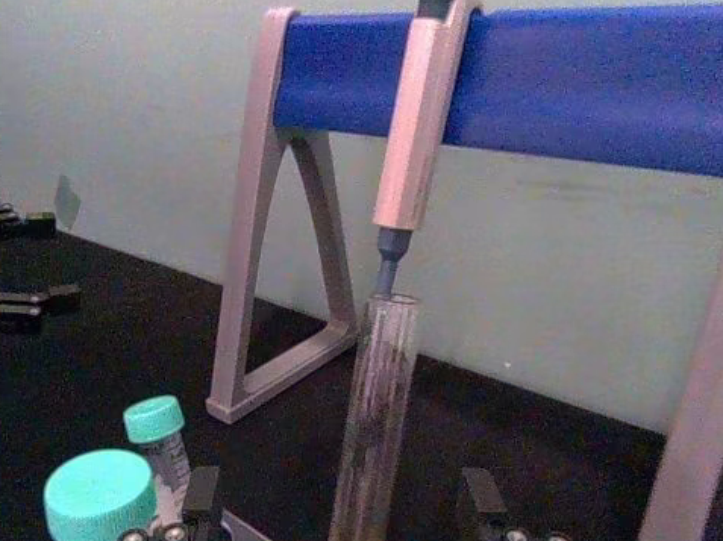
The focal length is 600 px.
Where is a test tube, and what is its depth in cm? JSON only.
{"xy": [385, 350], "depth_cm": 17.9}
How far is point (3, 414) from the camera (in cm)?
44.0
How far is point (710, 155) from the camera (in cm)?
24.2
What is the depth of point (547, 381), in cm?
45.9
